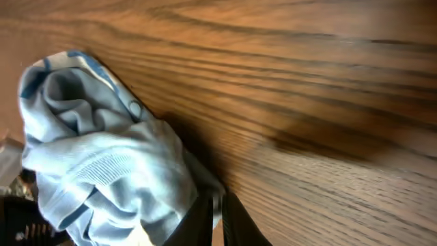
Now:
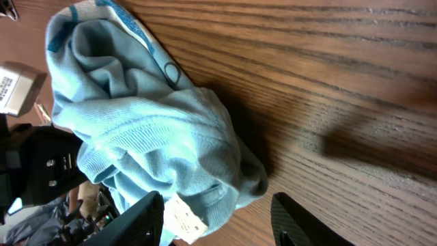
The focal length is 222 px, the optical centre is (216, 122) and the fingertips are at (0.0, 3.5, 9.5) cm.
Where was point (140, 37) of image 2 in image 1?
[106, 81]
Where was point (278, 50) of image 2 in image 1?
[232, 98]
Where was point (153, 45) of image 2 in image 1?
[117, 86]
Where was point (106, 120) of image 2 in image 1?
[72, 156]
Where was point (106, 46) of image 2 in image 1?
[77, 91]
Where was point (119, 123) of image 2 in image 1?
[84, 157]
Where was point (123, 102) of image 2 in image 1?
[86, 137]
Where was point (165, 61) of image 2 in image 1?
[129, 99]
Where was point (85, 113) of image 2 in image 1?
[52, 152]
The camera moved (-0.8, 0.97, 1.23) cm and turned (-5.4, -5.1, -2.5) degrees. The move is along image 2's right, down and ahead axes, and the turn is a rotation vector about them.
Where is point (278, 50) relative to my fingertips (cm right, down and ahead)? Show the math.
Same point in image 1: (232, 98)
Lens distortion: small
Corrected for the turn = (232, 98) rotated by (5.4, 5.1, 2.5) degrees = (254, 77)
Shift in y = 77 − 50 = 27 px
Pixels from centre = 77 − 122 = -45 px
Depth = (focal length × move down − pixels from centre × move ahead) ÷ shift = (222 × 0.97 − (-45) × 1.23) ÷ 27 = (215.34 − (-55.35)) ÷ 27 = 270.69 ÷ 27 = 10.0 cm
Right of the camera = (x − centre x) × depth ÷ focal length = (278 − 216) × 10.0 ÷ 222 = 2.8 cm
Down from the camera = (y − centre y) × depth ÷ focal length = (50 − 122) × 10.0 ÷ 222 = -3.2 cm
Offset = (right, down, depth) − fingertips = (2.8, -3.2, 10.0) − (0.0, 3.5, 9.5) = (2.8, -6.7, 0.5) cm
Between the fingers? no
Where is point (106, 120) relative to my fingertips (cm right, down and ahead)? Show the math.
Same point in image 1: (72, 156)
Lens distortion: small
Corrected for the turn = (72, 156) rotated by (5.4, 5.1, 2.5) degrees = (99, 128)
Shift in y = 128 − 120 = 8 px, too small to triangulate
Estimated depth ≈ 11.5 cm
Right of the camera = (x − centre x) × depth ÷ focal length = (106 − 216) × 11.5 ÷ 222 = -5.7 cm
Down from the camera = (y − centre y) × depth ÷ focal length = (120 − 122) × 11.5 ÷ 222 = -0.1 cm
Offset = (right, down, depth) − fingertips = (-5.7, -0.1, 11.5) − (0.0, 3.5, 9.5) = (-5.7, -3.6, 2.0) cm
Between the fingers? no
